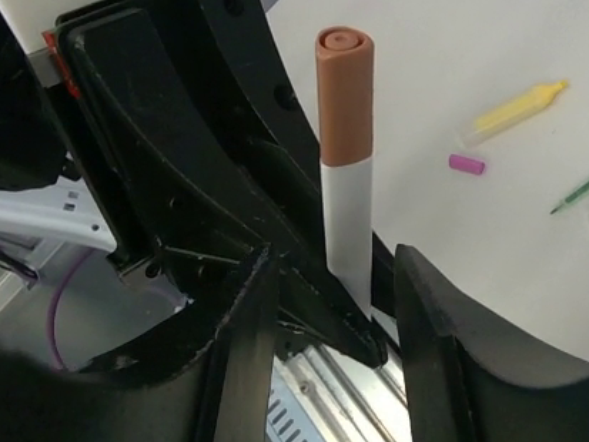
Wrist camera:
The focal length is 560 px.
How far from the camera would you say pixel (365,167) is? About 5 inches
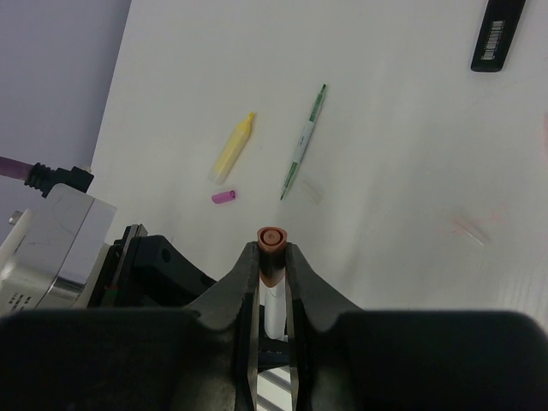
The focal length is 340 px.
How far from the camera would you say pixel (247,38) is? About 18 inches
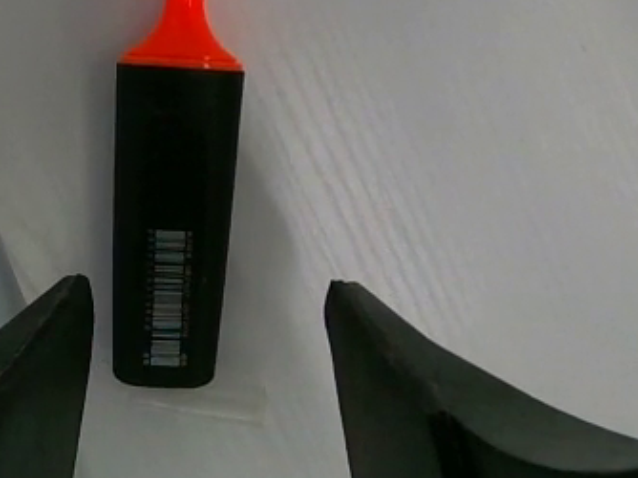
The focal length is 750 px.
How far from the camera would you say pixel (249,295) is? About 7 inches
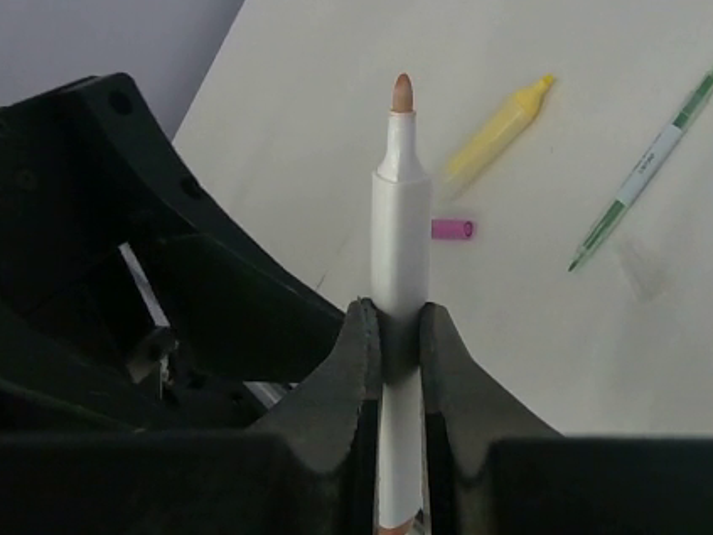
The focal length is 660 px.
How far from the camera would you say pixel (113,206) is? About 8 inches
